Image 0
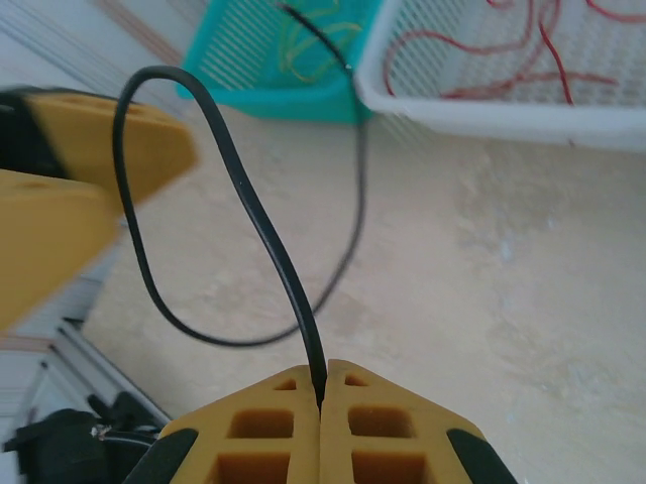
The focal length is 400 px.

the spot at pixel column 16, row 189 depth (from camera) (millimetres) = 88
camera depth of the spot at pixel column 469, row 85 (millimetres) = 398
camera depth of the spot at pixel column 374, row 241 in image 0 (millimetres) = 407
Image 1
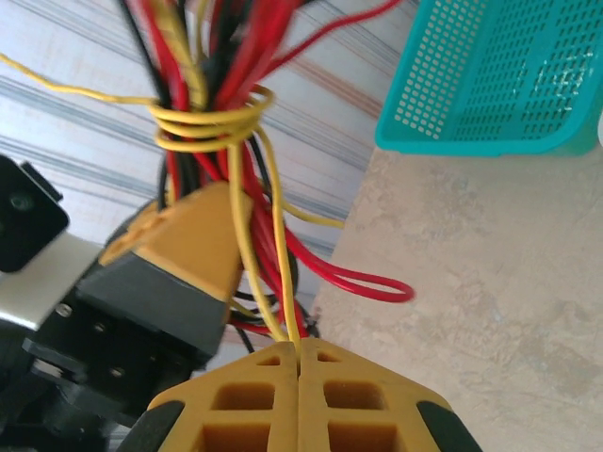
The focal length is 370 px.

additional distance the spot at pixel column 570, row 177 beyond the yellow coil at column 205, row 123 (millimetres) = 275
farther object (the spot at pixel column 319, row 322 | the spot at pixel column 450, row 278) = spot at pixel column 319, row 322
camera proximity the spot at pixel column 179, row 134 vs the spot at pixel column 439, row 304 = spot at pixel column 179, row 134
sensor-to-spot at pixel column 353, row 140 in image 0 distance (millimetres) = 460
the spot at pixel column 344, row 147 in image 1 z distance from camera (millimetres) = 739
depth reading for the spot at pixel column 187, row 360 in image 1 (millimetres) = 164
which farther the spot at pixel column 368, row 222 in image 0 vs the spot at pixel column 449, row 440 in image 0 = spot at pixel column 368, row 222 in image 0
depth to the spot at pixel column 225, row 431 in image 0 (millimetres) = 64
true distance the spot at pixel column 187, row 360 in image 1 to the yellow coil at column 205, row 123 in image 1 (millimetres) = 106
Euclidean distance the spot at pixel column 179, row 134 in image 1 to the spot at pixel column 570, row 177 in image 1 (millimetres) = 426
